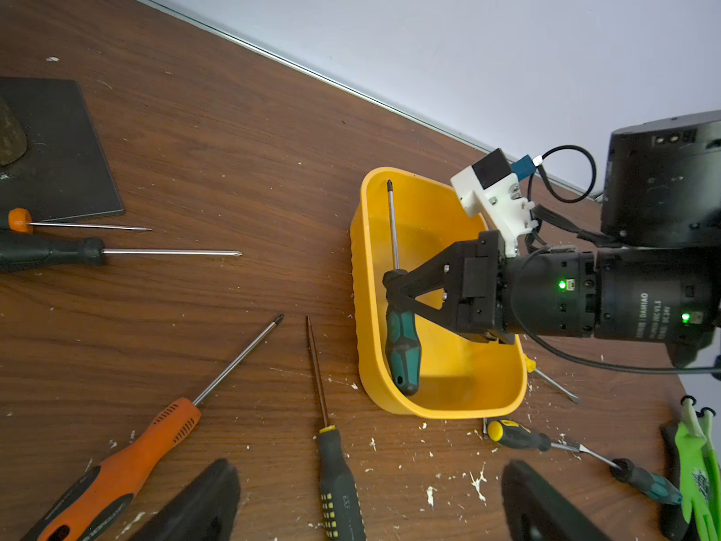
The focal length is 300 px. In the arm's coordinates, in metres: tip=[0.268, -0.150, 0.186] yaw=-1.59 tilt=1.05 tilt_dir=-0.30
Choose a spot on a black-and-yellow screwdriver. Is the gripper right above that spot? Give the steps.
Black-and-yellow screwdriver: pixel (337, 483)
Going straight down, the gripper lands at: (266, 470)
Offset right in the picture ≈ 0.049 m
Offset up in the picture ≈ -0.008 m
Picture right, in the arm's axes = (cos(yaw), sin(yaw)) = (cos(-1.59), sin(-1.59)) = (-0.019, -1.000)
Picture up, in the arm's axes = (-sin(yaw), cos(yaw)) = (1.000, -0.019)
Move = offset right · picture right + offset up · picture up = 0.049 · (-0.019, -1.000) + (-0.008) · (1.000, -0.019) = (-0.009, -0.049) m
New position = tip + move = (0.268, -0.150) + (-0.009, -0.049) = (0.259, -0.199) m
Length of the move = √((-0.009)² + (-0.049)²) = 0.050 m
Lined up (within 0.02 m)? 0.050 ≥ 0.02, so no
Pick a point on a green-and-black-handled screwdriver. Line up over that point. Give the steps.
Green-and-black-handled screwdriver: pixel (403, 346)
Going straight down, the gripper lands at: (266, 470)
Offset right in the picture ≈ 0.094 m
Offset up in the picture ≈ 0.089 m
Picture right, in the arm's axes = (cos(yaw), sin(yaw)) = (cos(-1.59), sin(-1.59)) = (-0.019, -1.000)
Picture up, in the arm's axes = (-sin(yaw), cos(yaw)) = (1.000, -0.019)
Move = offset right · picture right + offset up · picture up = 0.094 · (-0.019, -1.000) + 0.089 · (1.000, -0.019) = (0.087, -0.096) m
New position = tip + move = (0.268, -0.150) + (0.087, -0.096) = (0.355, -0.246) m
Length of the move = √(0.087² + (-0.096)²) = 0.130 m
Lined up already (within 0.02 m)? 0.130 ≥ 0.02, so no
